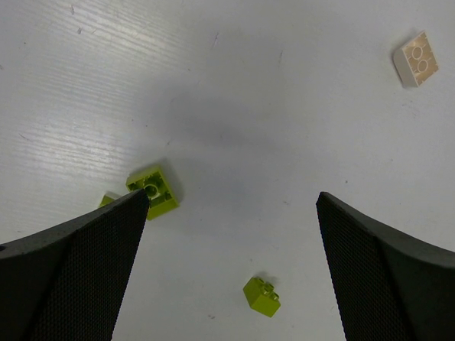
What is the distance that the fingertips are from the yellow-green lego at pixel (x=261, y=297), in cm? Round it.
22 centimetres, roughly.
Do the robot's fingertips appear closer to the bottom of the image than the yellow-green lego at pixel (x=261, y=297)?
No.
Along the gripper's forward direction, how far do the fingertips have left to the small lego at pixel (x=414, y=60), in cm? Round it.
Close to 19 centimetres.
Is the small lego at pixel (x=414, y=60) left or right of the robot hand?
That's right.
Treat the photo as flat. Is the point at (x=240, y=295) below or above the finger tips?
The point at (x=240, y=295) appears below the finger tips in the photo.
